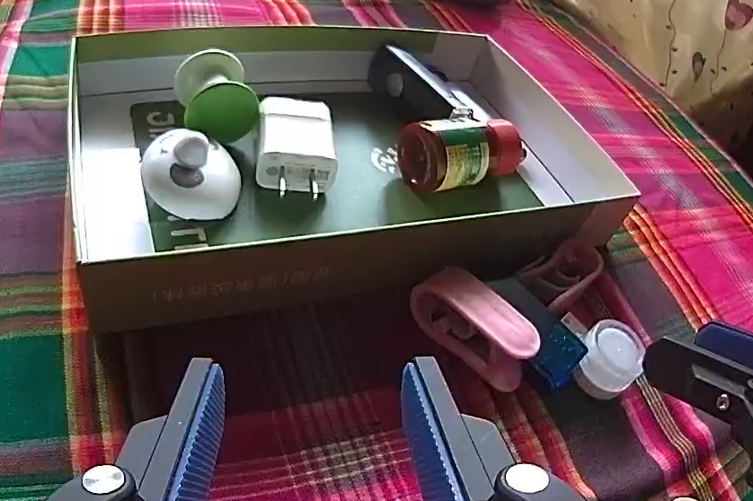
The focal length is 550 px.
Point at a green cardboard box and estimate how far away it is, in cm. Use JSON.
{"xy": [218, 280], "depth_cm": 16.7}
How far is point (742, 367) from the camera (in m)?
0.14
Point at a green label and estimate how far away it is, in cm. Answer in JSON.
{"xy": [457, 155], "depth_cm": 23.0}
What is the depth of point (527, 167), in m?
0.28
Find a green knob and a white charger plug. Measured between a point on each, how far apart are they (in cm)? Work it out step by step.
Green knob: pixel (218, 107), depth ≈ 22.9 cm
White charger plug: pixel (296, 144), depth ≈ 22.5 cm
Gap in the image plane ≈ 3.7 cm
Depth gap = 22.9 − 22.5 = 0.4 cm
Straight-line distance = √(gap in the image plane² + depth gap²) = √(3.7² + 0.4²) = 3.7 cm
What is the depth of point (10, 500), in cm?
12.6
